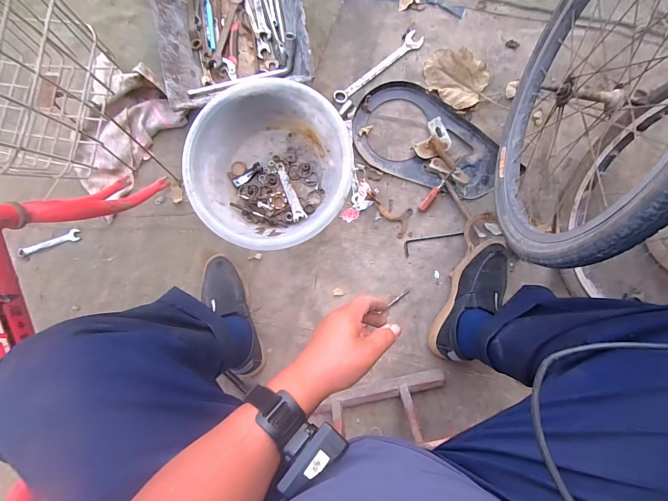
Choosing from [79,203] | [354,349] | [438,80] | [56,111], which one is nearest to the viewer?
[354,349]

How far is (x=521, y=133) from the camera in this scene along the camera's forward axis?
64.2 cm

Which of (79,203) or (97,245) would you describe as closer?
(79,203)

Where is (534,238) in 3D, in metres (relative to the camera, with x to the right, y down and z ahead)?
(0.298, -0.018, 0.502)

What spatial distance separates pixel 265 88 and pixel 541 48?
50.5cm

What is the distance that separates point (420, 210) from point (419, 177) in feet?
0.243

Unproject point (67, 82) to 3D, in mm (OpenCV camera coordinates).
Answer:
(-387, -244, 490)

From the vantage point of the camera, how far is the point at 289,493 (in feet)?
0.978

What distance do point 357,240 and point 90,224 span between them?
2.021ft

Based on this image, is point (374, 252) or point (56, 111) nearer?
point (56, 111)

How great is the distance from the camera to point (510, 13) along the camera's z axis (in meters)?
0.753

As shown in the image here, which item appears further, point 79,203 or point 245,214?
point 245,214

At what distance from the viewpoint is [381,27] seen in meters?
0.770

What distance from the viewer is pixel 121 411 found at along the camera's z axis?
0.323 m

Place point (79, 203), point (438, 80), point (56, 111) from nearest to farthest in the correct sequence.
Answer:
point (56, 111), point (79, 203), point (438, 80)

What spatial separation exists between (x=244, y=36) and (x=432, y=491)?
2.908ft

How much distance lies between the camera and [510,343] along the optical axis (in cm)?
52.2

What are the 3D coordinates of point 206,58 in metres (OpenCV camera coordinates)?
(-0.284, -0.428, 0.752)

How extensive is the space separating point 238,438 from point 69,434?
0.152 metres

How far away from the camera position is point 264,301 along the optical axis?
30.07 inches

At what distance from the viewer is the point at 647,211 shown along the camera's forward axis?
1.021ft

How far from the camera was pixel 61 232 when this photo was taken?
2.515 ft

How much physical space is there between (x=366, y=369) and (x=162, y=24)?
0.770 meters
